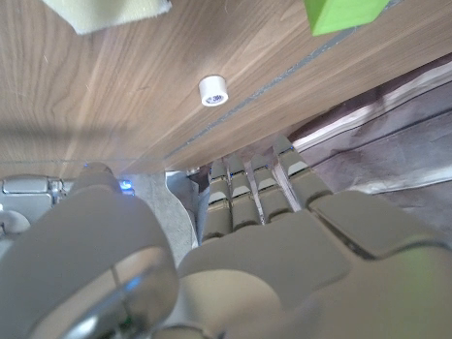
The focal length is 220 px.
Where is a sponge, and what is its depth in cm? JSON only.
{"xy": [91, 14], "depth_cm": 17.7}
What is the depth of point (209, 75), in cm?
30.9
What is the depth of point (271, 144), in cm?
68.5
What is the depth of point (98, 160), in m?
0.579
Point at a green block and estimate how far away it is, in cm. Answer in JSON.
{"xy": [337, 14], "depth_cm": 17.0}
